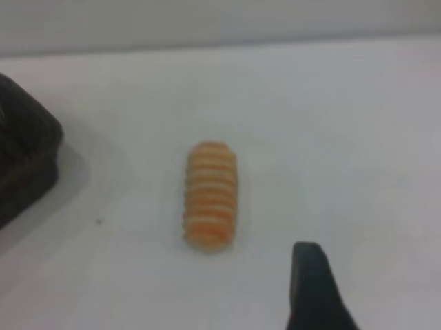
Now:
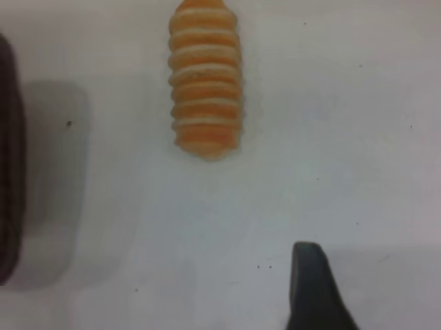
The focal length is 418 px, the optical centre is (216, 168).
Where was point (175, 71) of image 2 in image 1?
[189, 186]
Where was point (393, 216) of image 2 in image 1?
[350, 307]
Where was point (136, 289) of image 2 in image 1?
out of view
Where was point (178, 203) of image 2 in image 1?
[179, 287]
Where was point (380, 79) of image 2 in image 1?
[337, 206]
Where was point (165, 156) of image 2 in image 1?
[172, 250]
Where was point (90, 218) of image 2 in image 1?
[105, 296]
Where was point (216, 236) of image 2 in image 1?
[208, 316]
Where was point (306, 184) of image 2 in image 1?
[282, 278]
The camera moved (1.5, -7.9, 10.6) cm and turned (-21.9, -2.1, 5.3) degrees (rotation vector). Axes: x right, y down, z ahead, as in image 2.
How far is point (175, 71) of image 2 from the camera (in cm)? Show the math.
In image 1: (189, 186)
Lens distortion: small
Without the rotation = (189, 186) rotated by (21.9, 2.1, -5.3) degrees = (198, 23)
Disparity in y = 23 - 71 = -48 px
Pixels from centre = 23 - 168 = -145 px
Depth = (focal length * move down - pixels from centre * move ahead) / disparity = (418 * (-7.9) - (-145) * 10.6) / (-48) = (-3302.2 - (-1537)) / (-48) = -1765.2 / (-48) = 36.8 cm
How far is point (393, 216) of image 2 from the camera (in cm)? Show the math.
In image 1: (350, 307)
Lens distortion: small
Without the rotation = (350, 307) rotated by (21.9, 2.1, -5.3) degrees = (365, 130)
Disparity in y = 130 - 216 = -86 px
Pixels from centre = 130 - 168 = -38 px
Depth = (focal length * move down - pixels from centre * move ahead) / disparity = (418 * (-7.9) - (-38) * 10.6) / (-86) = (-3302.2 - (-402.8)) / (-86) = -2899.4 / (-86) = 33.7 cm
